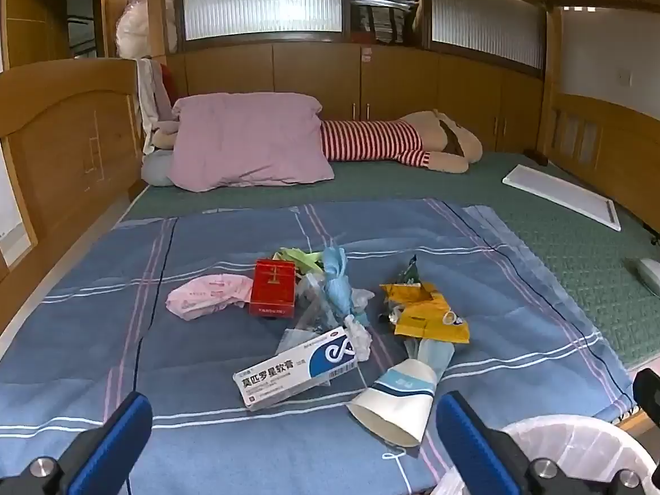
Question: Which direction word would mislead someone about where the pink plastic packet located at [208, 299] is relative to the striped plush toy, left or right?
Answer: Right

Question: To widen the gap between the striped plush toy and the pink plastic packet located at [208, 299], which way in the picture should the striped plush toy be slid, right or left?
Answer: Right

